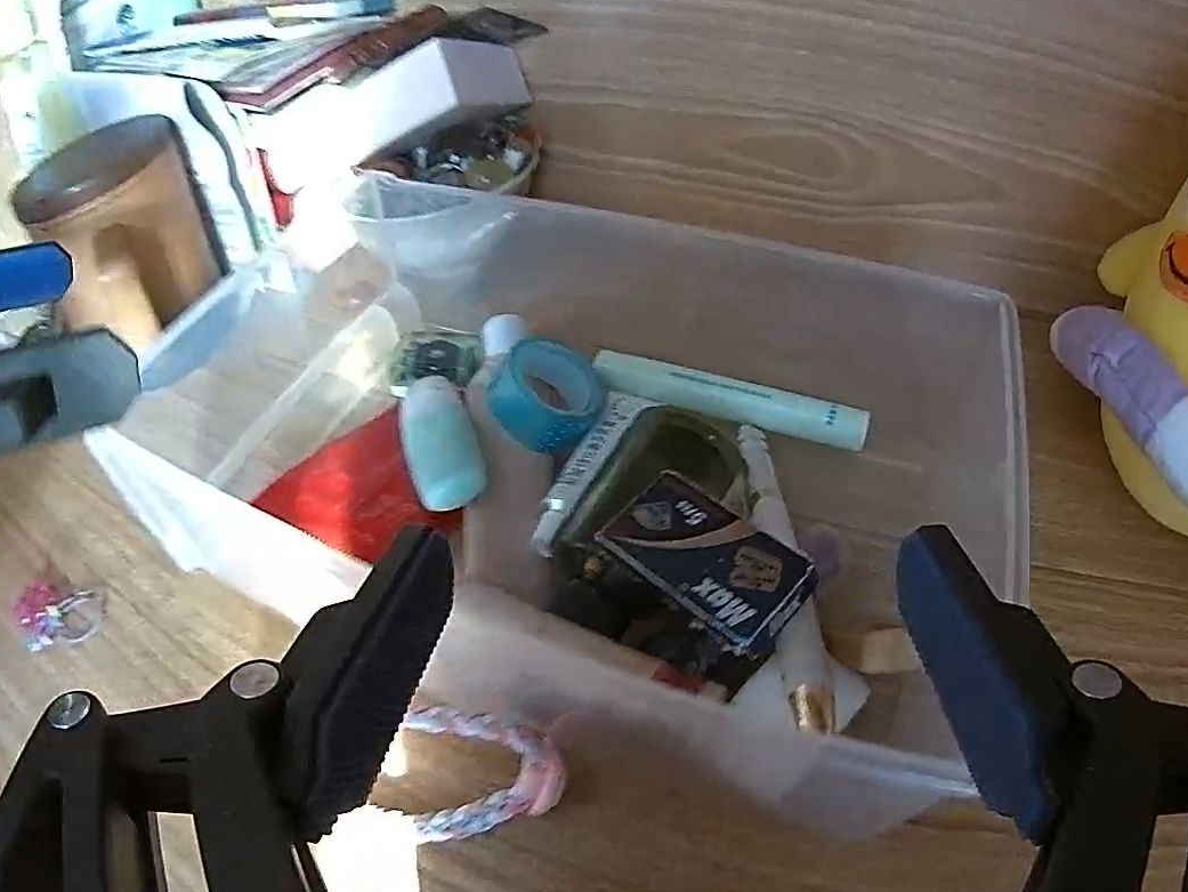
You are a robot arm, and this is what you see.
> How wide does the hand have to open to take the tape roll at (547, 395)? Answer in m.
0.038 m
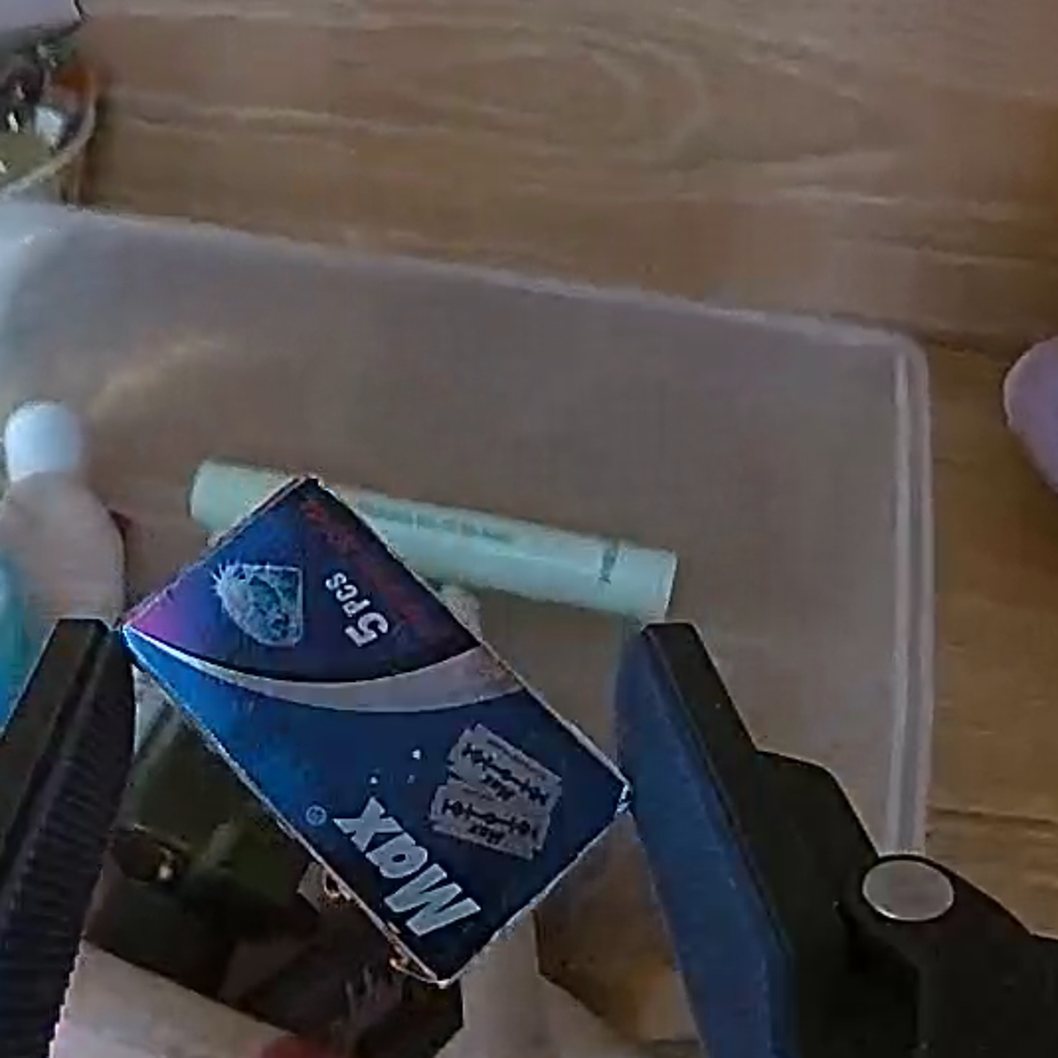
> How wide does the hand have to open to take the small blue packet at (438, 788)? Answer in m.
0.026 m
